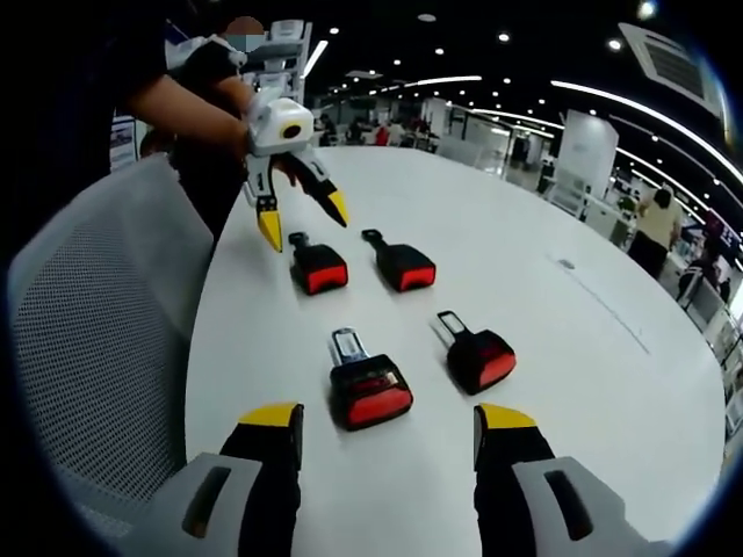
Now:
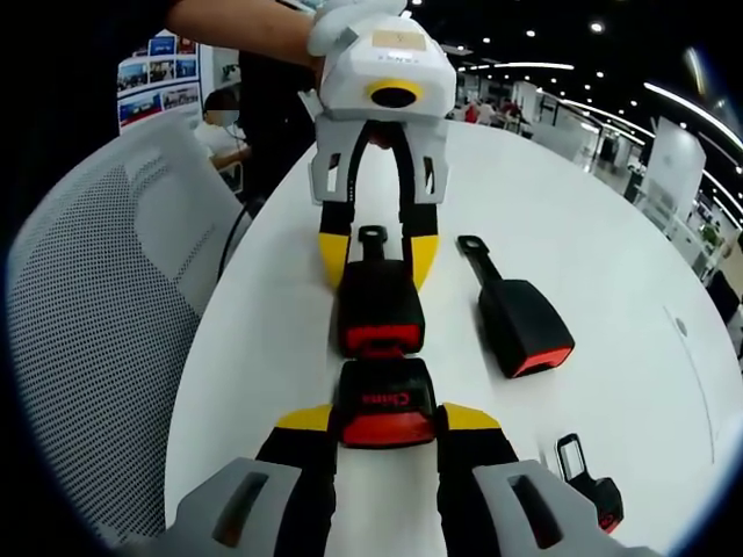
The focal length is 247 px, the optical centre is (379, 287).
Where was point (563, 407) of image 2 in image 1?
[445, 307]
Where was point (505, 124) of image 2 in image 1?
[415, 141]
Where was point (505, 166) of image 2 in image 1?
[403, 180]
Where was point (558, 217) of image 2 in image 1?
[444, 210]
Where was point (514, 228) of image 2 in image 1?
[404, 221]
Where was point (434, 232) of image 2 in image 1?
[343, 224]
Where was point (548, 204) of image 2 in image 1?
[436, 203]
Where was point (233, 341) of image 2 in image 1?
[228, 304]
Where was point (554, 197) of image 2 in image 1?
[443, 197]
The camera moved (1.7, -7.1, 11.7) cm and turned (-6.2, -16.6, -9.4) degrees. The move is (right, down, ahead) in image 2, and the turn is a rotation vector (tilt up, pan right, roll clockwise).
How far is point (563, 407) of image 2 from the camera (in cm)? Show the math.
Same point in image 1: (445, 307)
Lens distortion: too large to triangulate
Estimated depth: about 12.1 cm
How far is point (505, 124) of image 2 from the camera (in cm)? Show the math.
Same point in image 1: (415, 141)
Lens distortion: too large to triangulate
Estimated depth: about 363.0 cm
